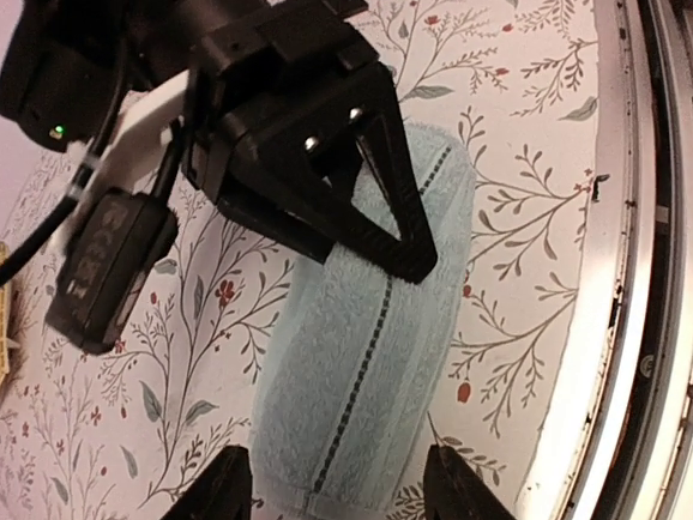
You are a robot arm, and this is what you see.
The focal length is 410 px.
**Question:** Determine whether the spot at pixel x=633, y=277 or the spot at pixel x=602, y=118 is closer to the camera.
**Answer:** The spot at pixel x=633, y=277

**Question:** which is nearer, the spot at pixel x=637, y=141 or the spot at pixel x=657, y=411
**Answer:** The spot at pixel x=657, y=411

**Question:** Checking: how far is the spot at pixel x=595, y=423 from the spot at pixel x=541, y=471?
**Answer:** 3.0 centimeters

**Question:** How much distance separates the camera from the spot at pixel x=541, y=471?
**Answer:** 13.8 centimeters

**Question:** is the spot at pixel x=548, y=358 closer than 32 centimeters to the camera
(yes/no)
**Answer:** Yes

